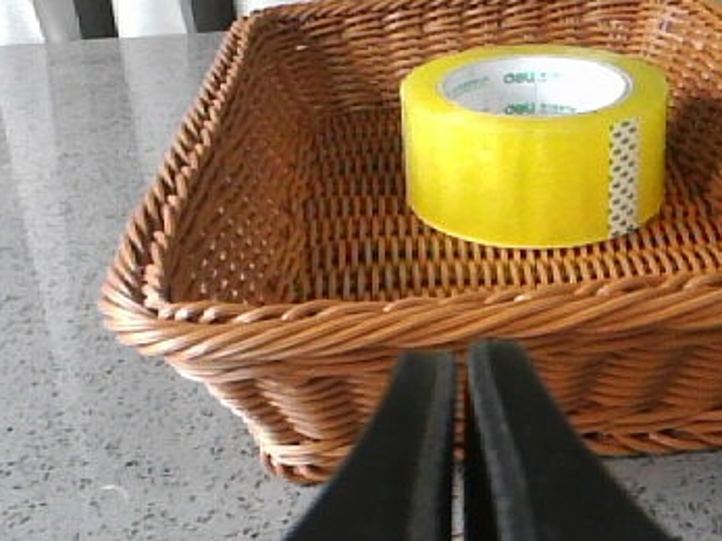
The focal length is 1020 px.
Depth-wise, the spot at pixel <96, 234> or the spot at pixel <369, 273>: which comes first?
Answer:
The spot at pixel <369, 273>.
Depth-wise, the spot at pixel <392, 36> or the spot at pixel <234, 421>: which comes first?
Answer:
The spot at pixel <234, 421>.
Depth-wise, the spot at pixel <298, 508> or the spot at pixel <38, 188>: which comes first?
Answer:
The spot at pixel <298, 508>.
